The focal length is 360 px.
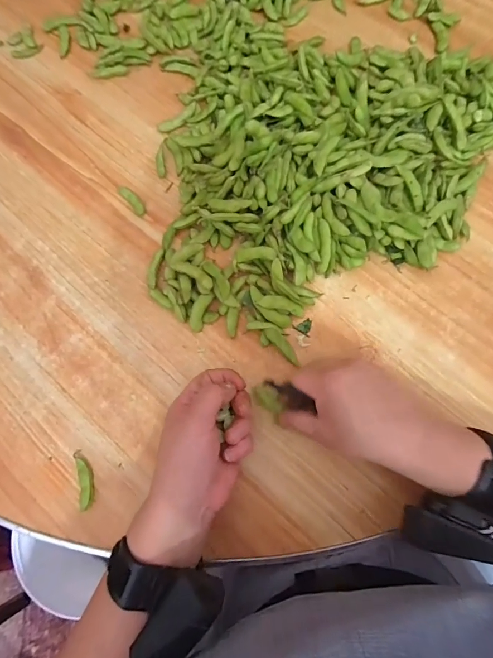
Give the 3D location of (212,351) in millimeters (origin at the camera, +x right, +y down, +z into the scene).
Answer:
(-36, 23, 368)

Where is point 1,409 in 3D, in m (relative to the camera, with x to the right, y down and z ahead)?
(-0.252, 0.083, 0.364)

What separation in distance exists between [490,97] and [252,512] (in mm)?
534

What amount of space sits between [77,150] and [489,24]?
58.7 cm

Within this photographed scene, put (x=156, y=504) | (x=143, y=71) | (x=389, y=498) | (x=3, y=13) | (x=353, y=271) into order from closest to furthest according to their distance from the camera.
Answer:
1. (x=156, y=504)
2. (x=389, y=498)
3. (x=353, y=271)
4. (x=143, y=71)
5. (x=3, y=13)

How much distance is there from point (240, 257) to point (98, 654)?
34.8cm

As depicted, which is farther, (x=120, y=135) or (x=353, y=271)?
(x=120, y=135)

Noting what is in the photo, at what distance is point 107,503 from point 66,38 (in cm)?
62.0

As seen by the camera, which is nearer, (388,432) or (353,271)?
(388,432)

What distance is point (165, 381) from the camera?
1.191ft

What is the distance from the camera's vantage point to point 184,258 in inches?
15.40

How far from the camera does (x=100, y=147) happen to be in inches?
18.11

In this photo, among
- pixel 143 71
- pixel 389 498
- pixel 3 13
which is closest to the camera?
pixel 389 498

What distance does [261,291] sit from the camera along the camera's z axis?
376mm

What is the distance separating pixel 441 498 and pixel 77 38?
2.338 ft

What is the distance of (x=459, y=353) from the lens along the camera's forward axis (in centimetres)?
36.2

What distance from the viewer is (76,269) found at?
0.408 m

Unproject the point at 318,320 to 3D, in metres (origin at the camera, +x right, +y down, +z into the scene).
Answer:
(0.076, -0.009, 0.377)

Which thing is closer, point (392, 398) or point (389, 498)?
point (392, 398)

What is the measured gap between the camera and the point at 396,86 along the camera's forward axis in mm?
421

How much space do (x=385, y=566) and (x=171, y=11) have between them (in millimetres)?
723

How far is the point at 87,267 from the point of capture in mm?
409

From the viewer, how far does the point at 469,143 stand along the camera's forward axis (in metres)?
0.420
